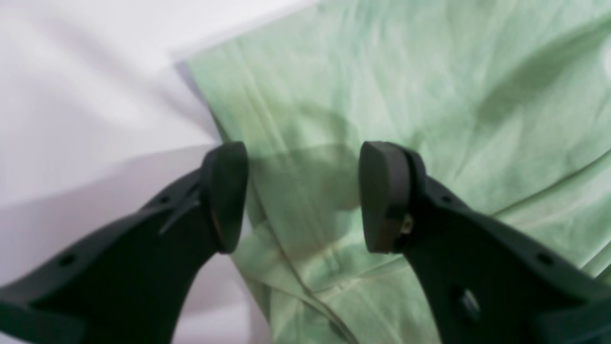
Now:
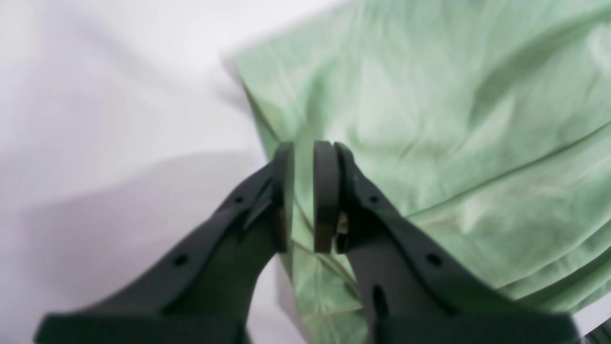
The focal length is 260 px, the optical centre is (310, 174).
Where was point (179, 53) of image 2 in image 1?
[115, 50]
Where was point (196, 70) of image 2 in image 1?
[139, 73]
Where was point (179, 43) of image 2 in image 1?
[114, 37]
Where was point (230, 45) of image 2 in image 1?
[185, 43]
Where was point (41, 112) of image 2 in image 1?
out of view
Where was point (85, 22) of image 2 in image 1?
out of view
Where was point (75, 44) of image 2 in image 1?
out of view
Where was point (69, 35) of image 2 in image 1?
out of view
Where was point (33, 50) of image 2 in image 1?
out of view
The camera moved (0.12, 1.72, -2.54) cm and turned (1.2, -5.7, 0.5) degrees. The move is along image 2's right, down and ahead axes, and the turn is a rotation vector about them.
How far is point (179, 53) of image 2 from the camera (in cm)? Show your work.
Match in image 1: (115, 50)
Lens distortion: small
Without the rotation = (115, 50) rotated by (-1.2, 5.7, -0.5) degrees = (153, 66)
Shift in x = 153 - 179 = -26 px
Pixels from centre = 153 - 310 = -157 px
Depth = (focal length * move right - pixels from centre * move ahead) / shift = (260 * 0.12 - (-157) * (-2.54)) / (-26) = (31.2 - 398.78) / (-26) = -367.58 / (-26) = 14.1 cm
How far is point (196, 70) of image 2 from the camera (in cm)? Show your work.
Match in image 1: (139, 73)
Lens distortion: small
Without the rotation = (139, 73) rotated by (-1.2, 5.7, -0.5) degrees = (174, 86)
Shift in x = 174 - 196 = -22 px
Pixels from centre = 174 - 310 = -136 px
Depth = (focal length * move right - pixels from centre * move ahead) / shift = (260 * 0.12 - (-136) * (-2.54)) / (-22) = (31.2 - 345.44) / (-22) = -314.24 / (-22) = 14.3 cm
